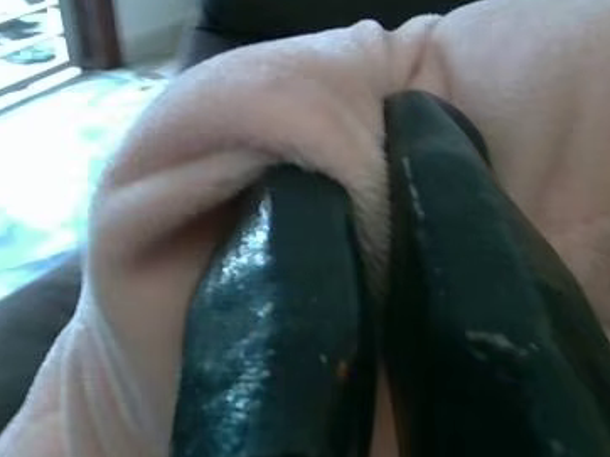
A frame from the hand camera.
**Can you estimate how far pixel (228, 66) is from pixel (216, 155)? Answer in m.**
0.014 m

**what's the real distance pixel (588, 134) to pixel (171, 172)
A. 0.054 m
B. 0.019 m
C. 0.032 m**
A

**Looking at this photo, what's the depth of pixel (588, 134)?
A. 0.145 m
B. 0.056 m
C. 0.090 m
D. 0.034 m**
C

